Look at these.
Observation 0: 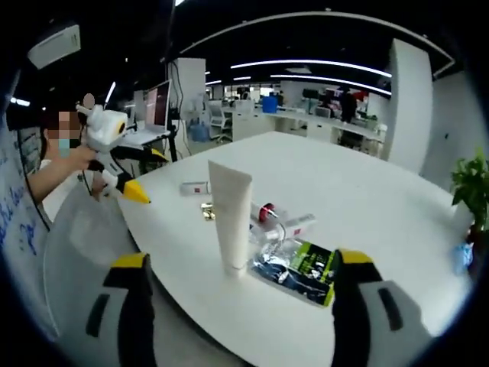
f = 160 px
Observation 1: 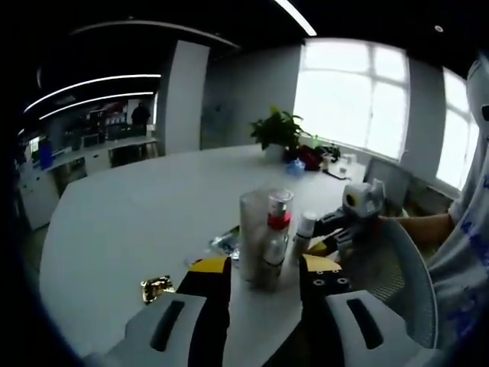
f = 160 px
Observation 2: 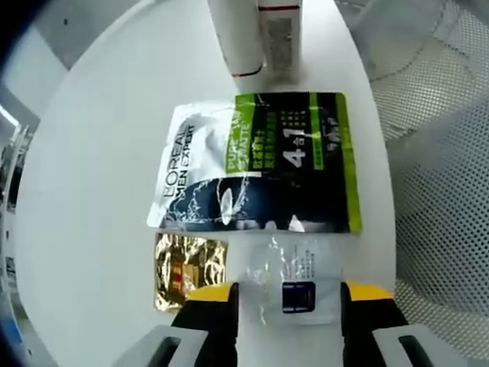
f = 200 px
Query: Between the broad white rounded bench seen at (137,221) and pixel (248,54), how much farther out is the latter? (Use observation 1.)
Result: ~194.5 centimeters
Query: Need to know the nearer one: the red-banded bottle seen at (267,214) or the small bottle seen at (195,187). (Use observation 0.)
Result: the red-banded bottle
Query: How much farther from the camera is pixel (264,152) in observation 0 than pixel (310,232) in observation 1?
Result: 49.2 centimeters
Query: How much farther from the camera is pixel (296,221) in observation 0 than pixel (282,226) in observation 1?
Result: 7.5 centimeters
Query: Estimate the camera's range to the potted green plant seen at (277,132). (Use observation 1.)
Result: ~97.0 centimeters
